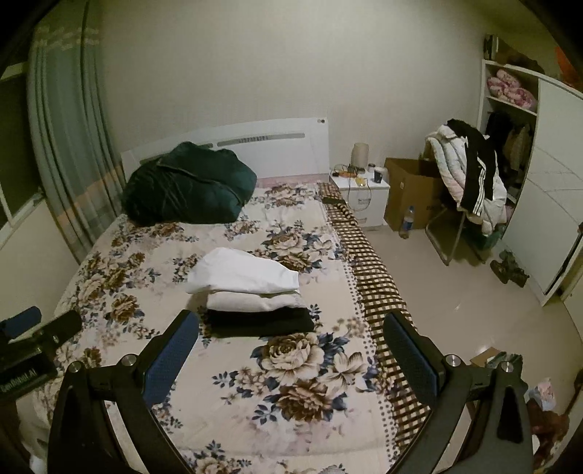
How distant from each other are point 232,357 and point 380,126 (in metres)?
1.84

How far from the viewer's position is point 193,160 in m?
1.22

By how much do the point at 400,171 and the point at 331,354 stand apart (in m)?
1.48

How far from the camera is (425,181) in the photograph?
143.8 cm

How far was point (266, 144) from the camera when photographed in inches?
59.24

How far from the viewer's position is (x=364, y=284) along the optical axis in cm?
79.4

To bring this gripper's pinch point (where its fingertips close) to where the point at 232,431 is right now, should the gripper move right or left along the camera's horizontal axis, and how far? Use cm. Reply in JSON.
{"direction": "left", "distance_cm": 14.8}

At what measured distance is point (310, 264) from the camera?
0.90 metres

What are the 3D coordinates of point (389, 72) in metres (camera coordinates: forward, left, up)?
(1.225, -0.787, 1.354)

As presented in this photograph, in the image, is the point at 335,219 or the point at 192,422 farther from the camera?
the point at 335,219

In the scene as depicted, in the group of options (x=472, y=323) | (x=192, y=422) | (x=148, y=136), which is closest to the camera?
(x=192, y=422)

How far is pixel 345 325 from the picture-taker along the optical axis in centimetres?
67.0

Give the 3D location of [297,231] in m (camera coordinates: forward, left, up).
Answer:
(1.093, -0.040, 0.071)

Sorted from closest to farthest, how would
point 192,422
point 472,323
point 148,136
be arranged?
point 192,422 → point 472,323 → point 148,136

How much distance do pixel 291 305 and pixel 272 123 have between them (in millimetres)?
1329

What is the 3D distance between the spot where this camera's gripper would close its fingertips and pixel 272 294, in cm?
50.8

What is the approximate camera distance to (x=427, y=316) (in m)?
1.14

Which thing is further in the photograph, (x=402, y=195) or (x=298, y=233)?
(x=402, y=195)

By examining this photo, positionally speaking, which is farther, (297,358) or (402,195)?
(402,195)

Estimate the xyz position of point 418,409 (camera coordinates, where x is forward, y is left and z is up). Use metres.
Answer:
(0.417, -0.355, -0.447)

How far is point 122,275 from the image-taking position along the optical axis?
862 mm

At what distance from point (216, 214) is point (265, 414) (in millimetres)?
977

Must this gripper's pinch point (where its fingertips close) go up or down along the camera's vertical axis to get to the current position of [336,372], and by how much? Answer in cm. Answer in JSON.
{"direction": "down", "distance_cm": 31.7}

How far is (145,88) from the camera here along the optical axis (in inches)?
44.00

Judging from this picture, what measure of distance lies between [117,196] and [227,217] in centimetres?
122.5

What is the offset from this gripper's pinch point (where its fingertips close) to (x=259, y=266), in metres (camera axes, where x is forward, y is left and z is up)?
(0.534, 0.089, -0.024)

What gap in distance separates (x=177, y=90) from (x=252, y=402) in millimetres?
1850
